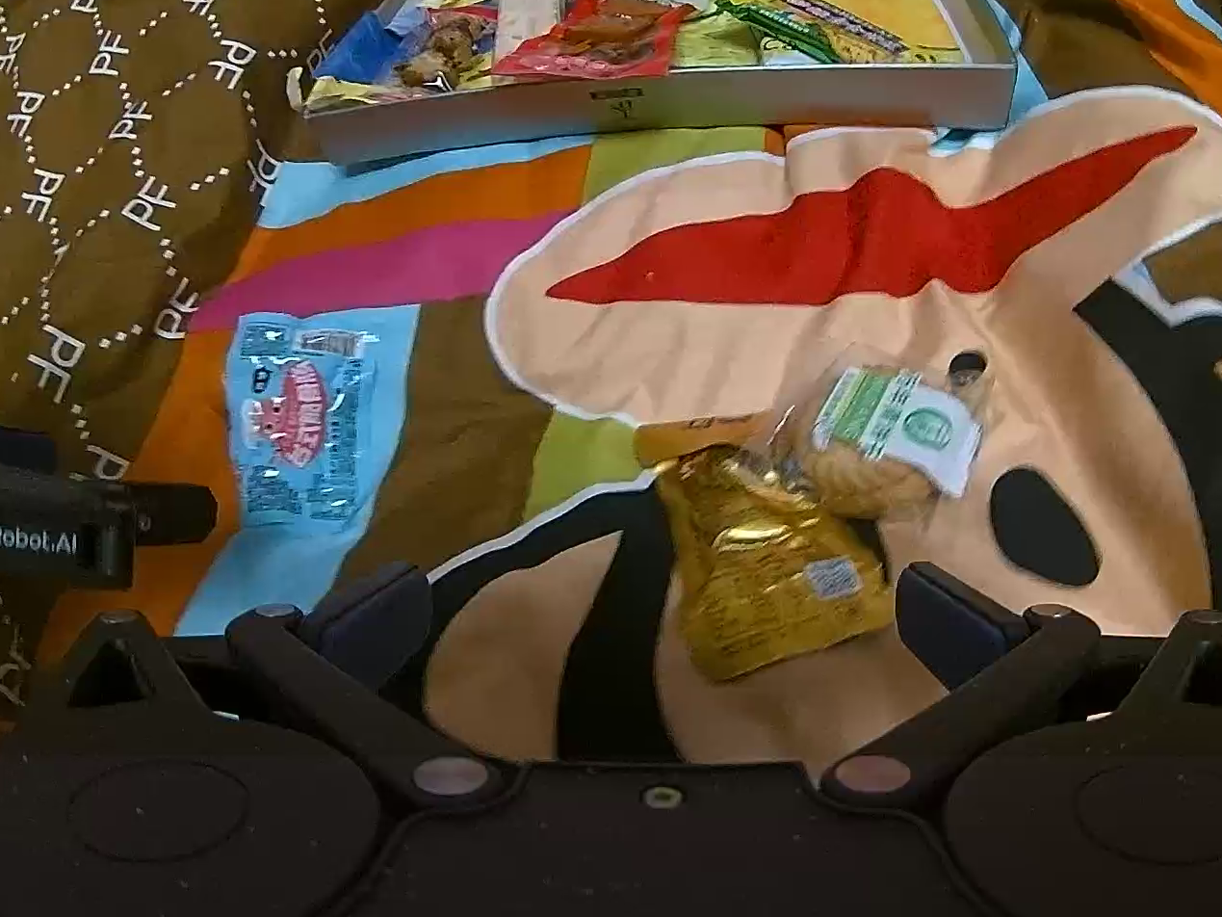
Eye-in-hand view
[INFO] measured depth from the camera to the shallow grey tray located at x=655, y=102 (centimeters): 30.0
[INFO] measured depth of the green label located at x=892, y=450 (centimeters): 20.1
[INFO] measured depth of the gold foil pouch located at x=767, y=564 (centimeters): 21.1
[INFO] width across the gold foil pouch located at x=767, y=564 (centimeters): 5.6
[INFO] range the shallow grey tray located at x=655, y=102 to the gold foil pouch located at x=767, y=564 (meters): 0.203
